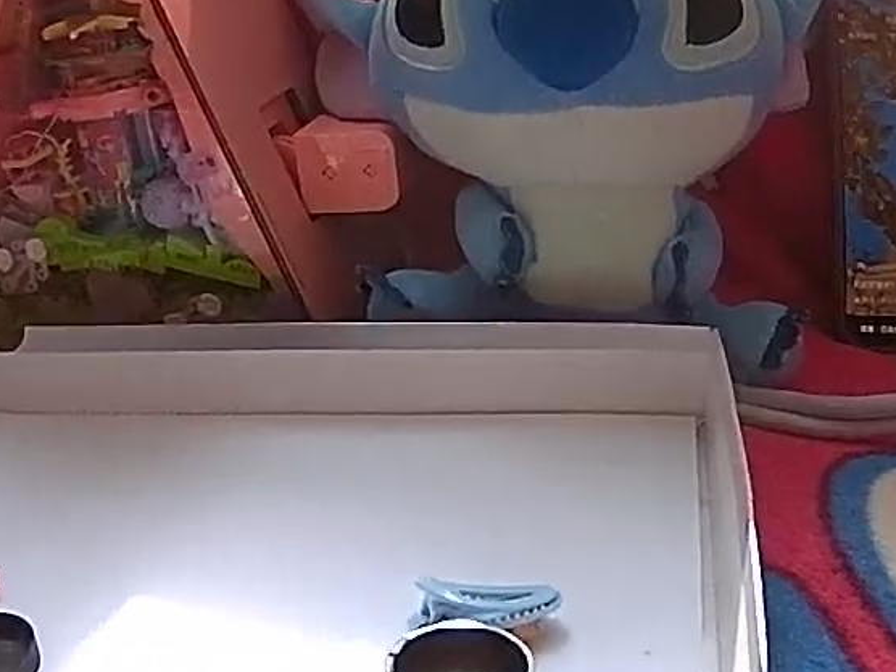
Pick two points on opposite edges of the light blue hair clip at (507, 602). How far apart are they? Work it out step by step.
Physical size: about 3.6 cm
Opposite edges: (419, 602), (560, 602)
Apparent size = 560 - 419 = 141 px
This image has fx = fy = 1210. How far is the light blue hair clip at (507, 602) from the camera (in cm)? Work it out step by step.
Depth = focal length * physical size / apparent size = 1210 * 3.6 / 141 = 30.9 cm
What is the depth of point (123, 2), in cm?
42.1
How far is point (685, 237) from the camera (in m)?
0.416
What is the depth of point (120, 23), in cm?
42.6
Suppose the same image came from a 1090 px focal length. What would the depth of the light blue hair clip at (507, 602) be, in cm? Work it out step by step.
Depth = focal length * physical size / apparent size = 1090 * 3.6 / 141 = 27.8 cm
